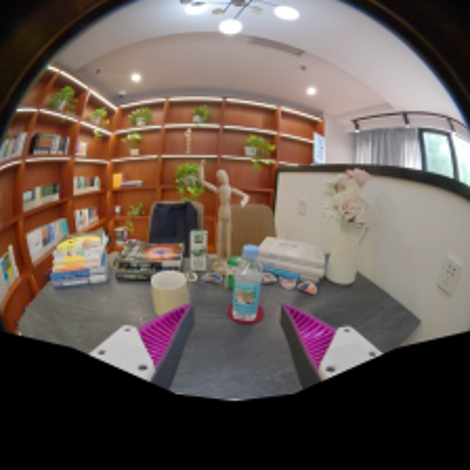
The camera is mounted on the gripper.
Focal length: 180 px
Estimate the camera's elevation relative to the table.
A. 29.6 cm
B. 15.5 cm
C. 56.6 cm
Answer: A
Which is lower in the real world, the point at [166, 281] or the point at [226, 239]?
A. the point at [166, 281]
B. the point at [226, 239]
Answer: A
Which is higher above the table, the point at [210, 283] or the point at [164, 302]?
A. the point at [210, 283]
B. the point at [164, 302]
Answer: B
